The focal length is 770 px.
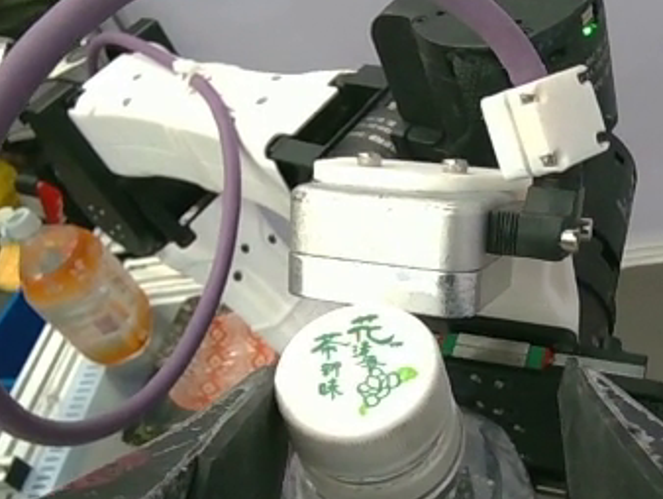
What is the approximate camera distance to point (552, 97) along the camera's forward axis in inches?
5.71

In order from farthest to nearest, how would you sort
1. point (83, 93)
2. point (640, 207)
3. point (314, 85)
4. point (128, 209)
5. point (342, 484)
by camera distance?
point (640, 207), point (128, 209), point (83, 93), point (314, 85), point (342, 484)

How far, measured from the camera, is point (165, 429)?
2.526 ft

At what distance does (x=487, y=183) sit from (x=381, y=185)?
0.022m

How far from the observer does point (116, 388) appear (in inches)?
35.96

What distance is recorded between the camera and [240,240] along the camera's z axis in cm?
52.4

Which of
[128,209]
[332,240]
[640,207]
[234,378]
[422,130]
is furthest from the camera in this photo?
[640,207]

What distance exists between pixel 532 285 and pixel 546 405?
3.4 cm

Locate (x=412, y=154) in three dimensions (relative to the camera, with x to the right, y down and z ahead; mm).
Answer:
(28, -32, 257)

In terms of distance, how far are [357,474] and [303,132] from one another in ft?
0.733

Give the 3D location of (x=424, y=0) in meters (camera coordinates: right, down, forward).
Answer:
(0.028, -0.072, 0.225)

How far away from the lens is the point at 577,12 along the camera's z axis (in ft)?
0.649

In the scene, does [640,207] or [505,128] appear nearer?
[505,128]

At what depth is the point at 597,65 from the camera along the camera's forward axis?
211 millimetres

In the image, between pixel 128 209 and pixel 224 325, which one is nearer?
pixel 128 209

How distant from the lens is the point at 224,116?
37.1 centimetres

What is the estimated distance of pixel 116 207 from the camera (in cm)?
48.5

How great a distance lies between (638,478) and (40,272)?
830mm

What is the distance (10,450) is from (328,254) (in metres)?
0.858

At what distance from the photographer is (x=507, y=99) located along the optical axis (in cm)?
14.9

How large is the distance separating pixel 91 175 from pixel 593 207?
0.317 meters

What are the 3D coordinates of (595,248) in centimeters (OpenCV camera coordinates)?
(8.6, 0.0, 24.2)

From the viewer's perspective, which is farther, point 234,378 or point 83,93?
point 234,378
